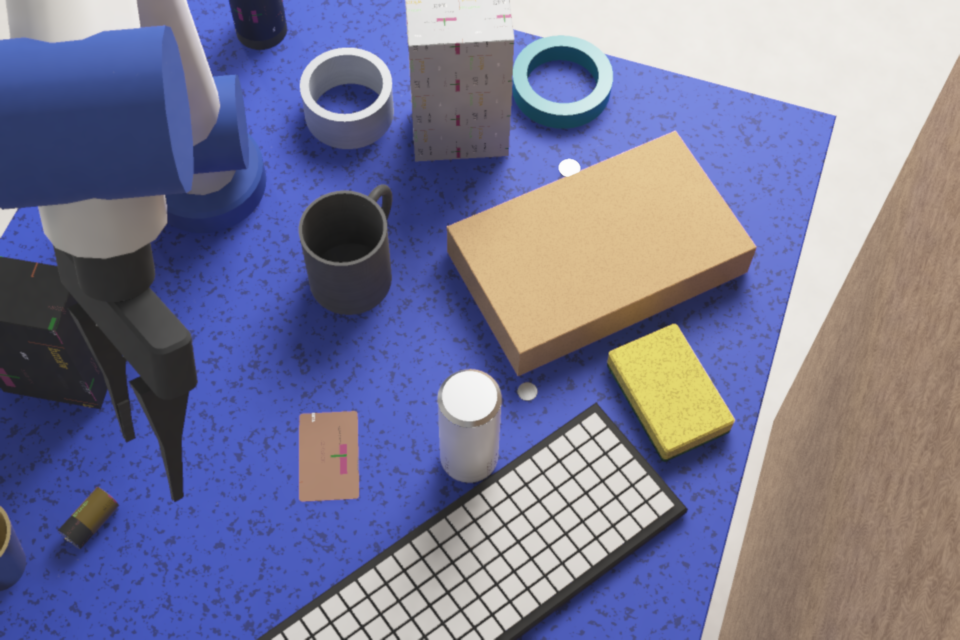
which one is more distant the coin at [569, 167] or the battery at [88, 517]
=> The coin
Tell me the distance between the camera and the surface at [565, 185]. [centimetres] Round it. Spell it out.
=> One hundred thirty-one centimetres
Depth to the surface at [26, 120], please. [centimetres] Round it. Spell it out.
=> Sixty-eight centimetres
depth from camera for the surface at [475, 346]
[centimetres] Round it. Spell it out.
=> One hundred twenty-eight centimetres
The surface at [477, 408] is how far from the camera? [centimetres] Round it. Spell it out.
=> One hundred ten centimetres
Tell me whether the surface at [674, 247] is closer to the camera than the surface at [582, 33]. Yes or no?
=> Yes
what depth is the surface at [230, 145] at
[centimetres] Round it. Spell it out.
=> One hundred twenty-four centimetres
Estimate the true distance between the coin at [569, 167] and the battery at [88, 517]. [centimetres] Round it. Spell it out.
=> Fifty-eight centimetres
